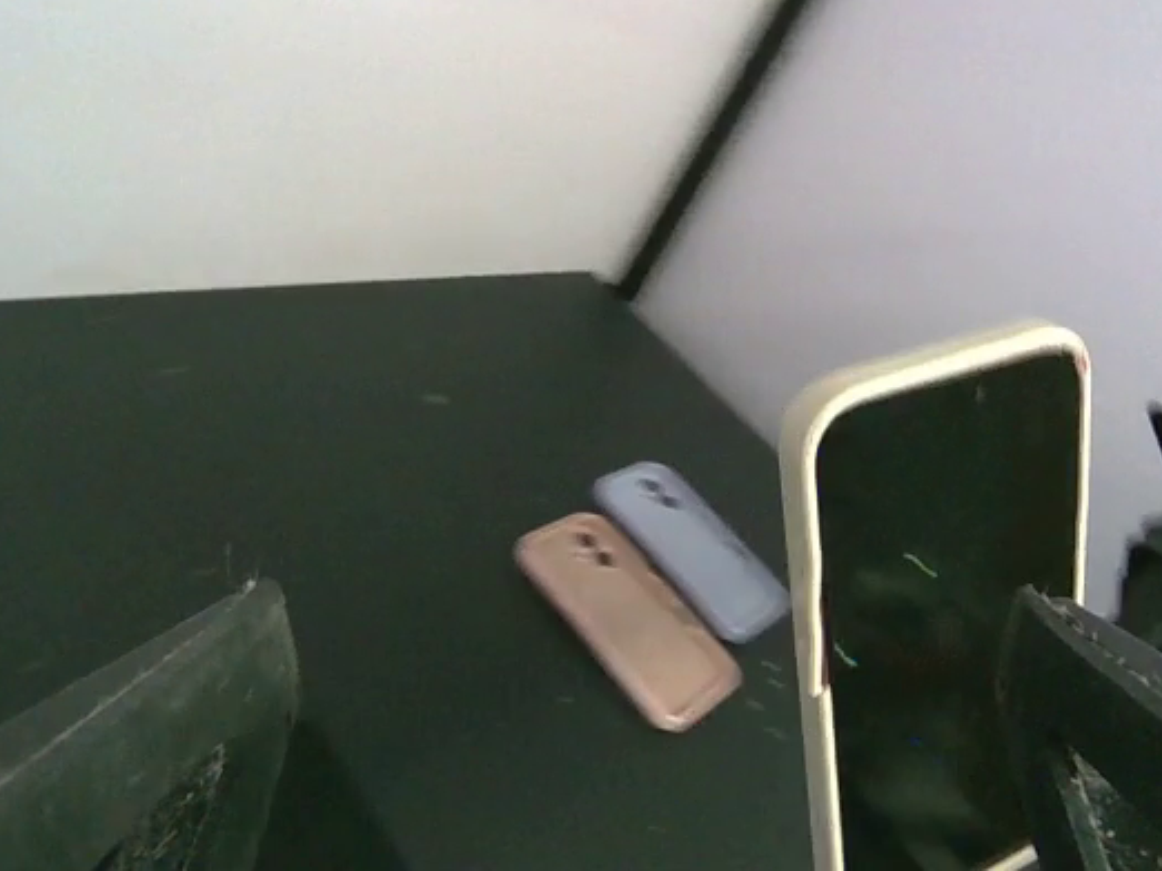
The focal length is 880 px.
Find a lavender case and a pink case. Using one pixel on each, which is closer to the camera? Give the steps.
Lavender case: at (695, 549), depth ≈ 65.2 cm
Pink case: at (628, 620), depth ≈ 56.4 cm
Compare the depths: 56.4 < 65.2
Closer to the camera: pink case
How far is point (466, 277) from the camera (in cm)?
81.1
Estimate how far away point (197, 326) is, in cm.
59.1
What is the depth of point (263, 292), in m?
0.654
